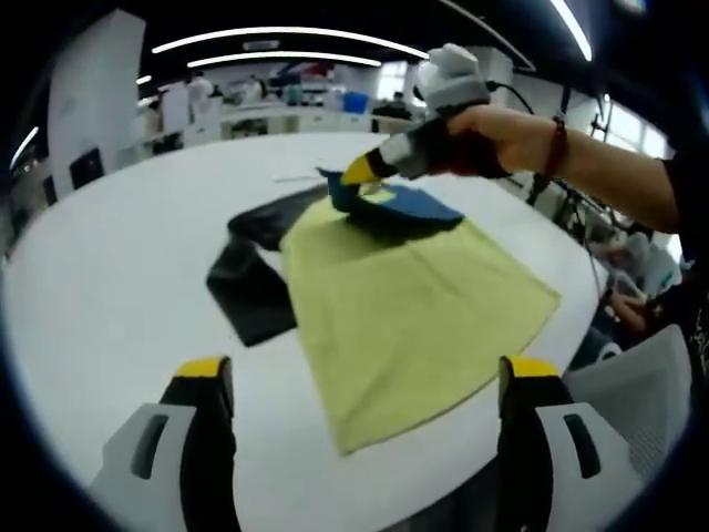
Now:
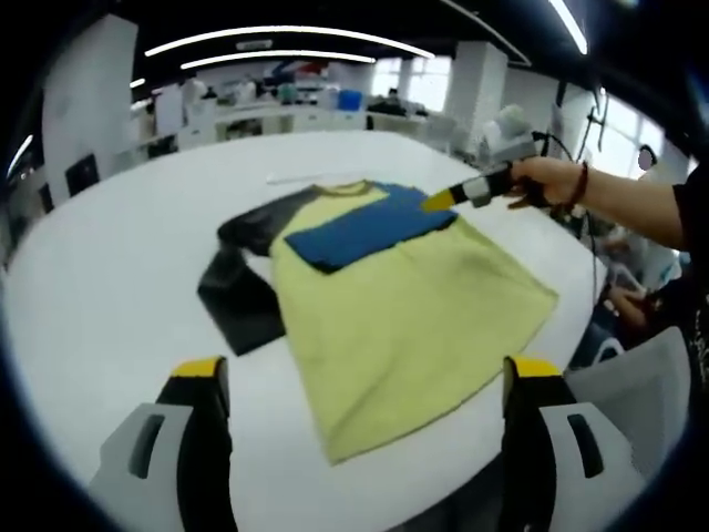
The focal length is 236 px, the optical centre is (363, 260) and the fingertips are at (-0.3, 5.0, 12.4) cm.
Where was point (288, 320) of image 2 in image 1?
[299, 312]
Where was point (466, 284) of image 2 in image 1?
[471, 283]
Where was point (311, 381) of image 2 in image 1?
[322, 373]
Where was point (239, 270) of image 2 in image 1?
[249, 262]
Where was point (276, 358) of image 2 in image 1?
[286, 350]
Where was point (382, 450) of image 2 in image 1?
[391, 442]
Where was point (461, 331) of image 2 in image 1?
[466, 328]
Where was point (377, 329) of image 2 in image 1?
[385, 324]
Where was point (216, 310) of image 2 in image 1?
[225, 302]
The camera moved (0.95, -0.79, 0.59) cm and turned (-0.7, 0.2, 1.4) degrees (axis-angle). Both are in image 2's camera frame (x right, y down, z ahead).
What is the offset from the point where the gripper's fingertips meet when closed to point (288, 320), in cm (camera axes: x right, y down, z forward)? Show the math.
Match in image 1: (299, 312)
Lens distortion: small
Without the rotation = (299, 312) rotated by (0.7, -0.2, -1.4) degrees = (300, 311)
Shift in x = 300 - 288 = 12 px
Pixels from centre = 300 - 363 = -63 px
Depth = (focal length * move right - pixels from centre * move ahead) / shift = (236 * 0.95 - (-63) * 0.59) / 12 = (224.2 - (-37.17)) / 12 = 261.37 / 12 = 21.8 cm
Right of the camera: about -7.3 cm
Down from the camera: about 5.9 cm
Offset = (right, down, depth) - fingertips = (-7.3, 5.9, 21.8) - (-0.3, 5.0, 12.4) = (-7.0, 0.9, 9.4) cm
Between the fingers? no
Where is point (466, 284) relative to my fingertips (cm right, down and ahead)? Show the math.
Match in image 1: (471, 283)
Lens distortion: small
Without the rotation = (471, 283) rotated by (0.7, -0.2, -1.4) degrees = (470, 277)
Shift in y = 277 - 284 = -7 px, too small to triangulate
Estimated depth: about 28.5 cm
Right of the camera: about 13.4 cm
Down from the camera: about 3.1 cm
Offset = (right, down, depth) - fingertips = (13.4, 3.1, 28.5) - (-0.3, 5.0, 12.4) = (13.7, -1.9, 16.1) cm
Between the fingers? no
